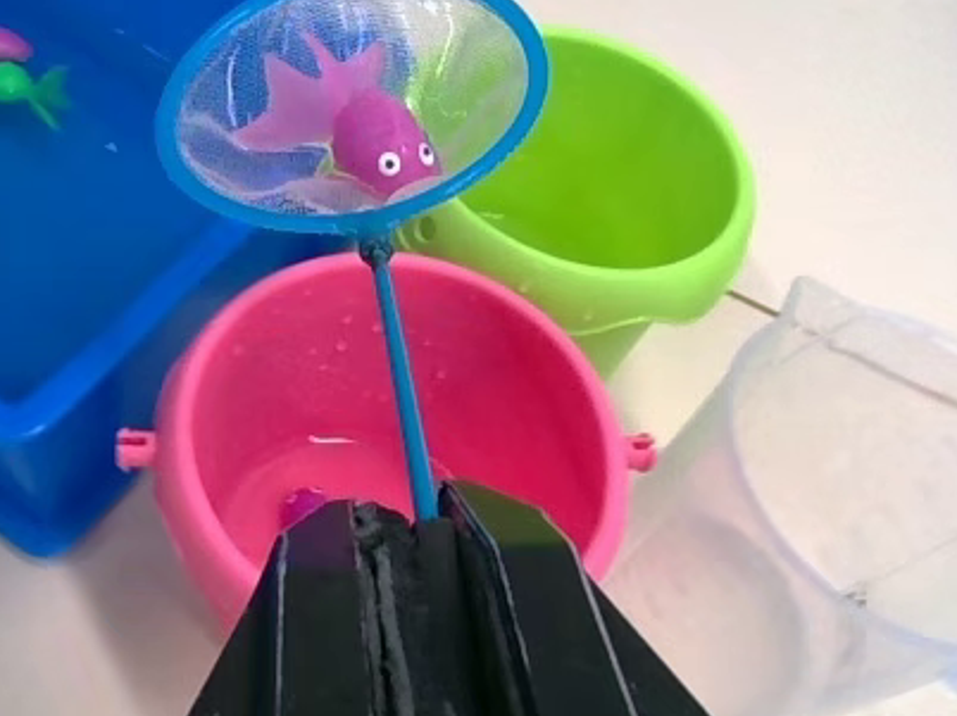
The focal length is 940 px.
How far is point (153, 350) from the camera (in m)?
0.242
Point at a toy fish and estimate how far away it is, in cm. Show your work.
Location: (334, 108)
Endpoints: (266, 79), (428, 137)
Apparent span = √((428 - 266)² + (137 - 79)²) = 172 px
True span ≈ 3.4 cm
Depth = focal length · true span / apparent span = 940 · 3.4 / 172 = 18.6 cm
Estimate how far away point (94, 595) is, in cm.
26.4
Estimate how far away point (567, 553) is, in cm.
7.4
